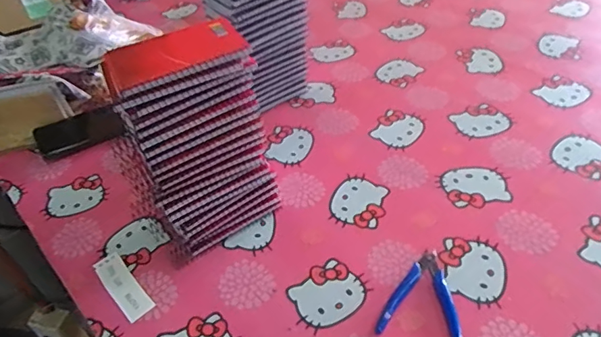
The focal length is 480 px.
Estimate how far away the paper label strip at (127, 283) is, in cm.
58.1
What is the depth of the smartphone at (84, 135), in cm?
78.3
